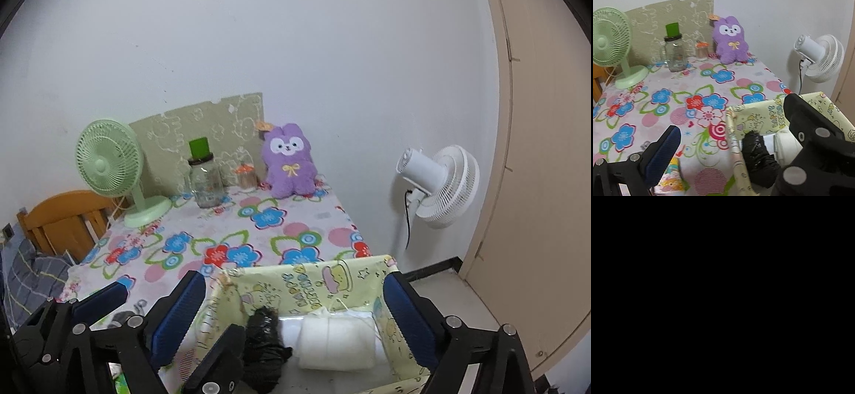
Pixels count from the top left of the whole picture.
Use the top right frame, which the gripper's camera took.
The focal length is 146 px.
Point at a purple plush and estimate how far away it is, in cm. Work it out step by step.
Location: (731, 40)
Endpoints: (714, 42), (744, 38)
Size in pixels = sqrt((744 - 714)^2 + (42 - 38)^2) = 30 px
Actual size: about 12.8 cm
Distance = focal length * actual size / size in pixels = 146 * 12.8 / 30 = 62.3 cm
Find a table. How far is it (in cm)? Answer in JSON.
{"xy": [715, 85], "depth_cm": 46.3}
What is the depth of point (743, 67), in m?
0.567
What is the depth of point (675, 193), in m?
0.171
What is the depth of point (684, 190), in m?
0.178
